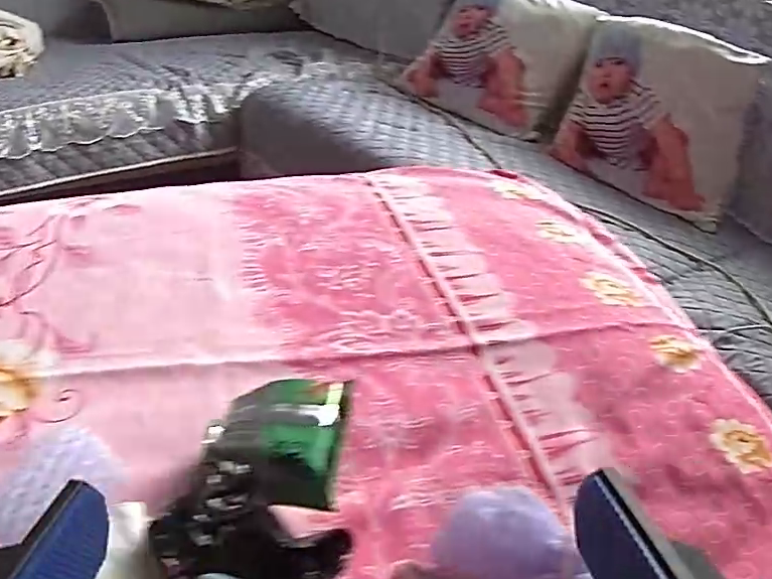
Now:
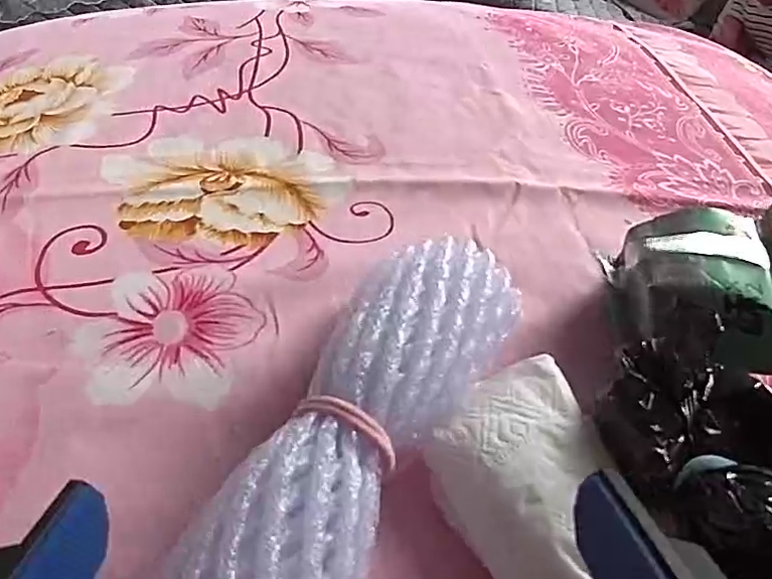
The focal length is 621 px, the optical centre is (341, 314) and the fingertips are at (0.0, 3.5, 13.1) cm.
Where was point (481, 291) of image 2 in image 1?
[81, 462]
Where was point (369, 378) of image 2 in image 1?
out of view
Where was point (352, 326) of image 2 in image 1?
[4, 486]
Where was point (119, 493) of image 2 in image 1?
out of view
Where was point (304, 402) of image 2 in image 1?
out of view
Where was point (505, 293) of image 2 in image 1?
[104, 461]
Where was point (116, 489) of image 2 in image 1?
out of view
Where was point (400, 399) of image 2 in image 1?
[11, 529]
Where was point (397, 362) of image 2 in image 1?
[11, 508]
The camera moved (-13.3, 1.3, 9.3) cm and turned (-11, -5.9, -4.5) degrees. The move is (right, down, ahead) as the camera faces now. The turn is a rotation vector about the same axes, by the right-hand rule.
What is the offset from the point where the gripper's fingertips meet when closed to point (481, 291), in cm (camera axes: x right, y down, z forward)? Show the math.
Same point in image 1: (81, 462)
Lens distortion: too large to triangulate
Estimated depth ≈ 17.9 cm
Right of the camera = (x - centre x) * depth / focal length = (481 - 341) * 17.9 / 621 = 4.0 cm
Down from the camera = (y - centre y) * depth / focal length = (291 - 314) * 17.9 / 621 = -0.7 cm
Offset = (right, down, depth) - fingertips = (4.0, -0.7, 17.9) - (0.0, 3.5, 13.1) = (4.0, -4.2, 4.8) cm
Would closing now pinch that exact spot? no
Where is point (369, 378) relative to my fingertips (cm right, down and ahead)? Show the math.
Same point in image 1: out of view, so can't triangulate
Estimated depth ≈ 15.4 cm
Right of the camera = (x - centre x) * depth / focal length = (369 - 341) * 15.4 / 621 = 0.7 cm
Down from the camera = (y - centre y) * depth / focal length = (378 - 314) * 15.4 / 621 = 1.6 cm
Offset = (right, down, depth) - fingertips = (0.7, 1.6, 15.4) - (0.0, 3.5, 13.1) = (0.7, -1.9, 2.3) cm
Would closing now pinch that exact spot? no
